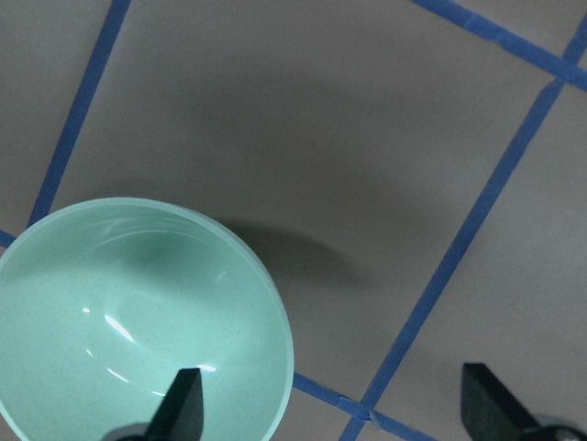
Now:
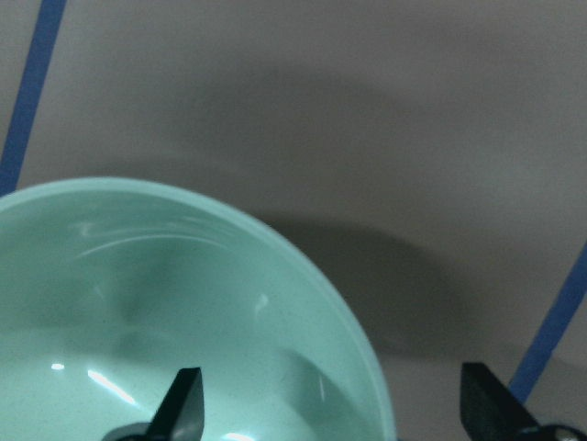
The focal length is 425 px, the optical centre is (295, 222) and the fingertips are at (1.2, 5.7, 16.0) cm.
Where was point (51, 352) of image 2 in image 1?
[78, 304]
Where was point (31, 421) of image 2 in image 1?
[62, 349]
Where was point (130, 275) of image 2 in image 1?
[135, 255]
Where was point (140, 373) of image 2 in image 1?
[139, 323]
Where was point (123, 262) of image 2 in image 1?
[130, 247]
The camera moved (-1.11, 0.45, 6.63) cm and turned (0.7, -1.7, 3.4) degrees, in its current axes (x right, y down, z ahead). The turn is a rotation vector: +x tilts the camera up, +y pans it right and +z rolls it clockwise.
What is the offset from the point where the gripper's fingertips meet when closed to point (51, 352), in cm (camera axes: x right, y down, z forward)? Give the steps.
Same point in image 1: (78, 304)
Lens distortion: small
Without the rotation = (78, 304) rotated by (-0.7, 1.7, -3.4) degrees = (98, 320)
Disparity in x = 98 - 51 = 47 px
Pixels from centre = 98 - 295 = -197 px
Depth = (focal length * move right - pixels from centre * move ahead) / disparity = (425 * (-1.11) - (-197) * 6.63) / 47 = (-471.75 - (-1306.11)) / 47 = 834.36 / 47 = 17.8 cm
Right of the camera = (x - centre x) * depth / focal length = (51 - 295) * 17.8 / 425 = -10.2 cm
Down from the camera = (y - centre y) * depth / focal length = (352 - 222) * 17.8 / 425 = 5.4 cm
From the fingertips = (right, down, depth) - fingertips = (-10.2, 5.4, 17.8) - (1.2, 5.7, 16.0) = (-11.4, -0.3, 1.8) cm
If I closed now, would that point be between the fingertips? no
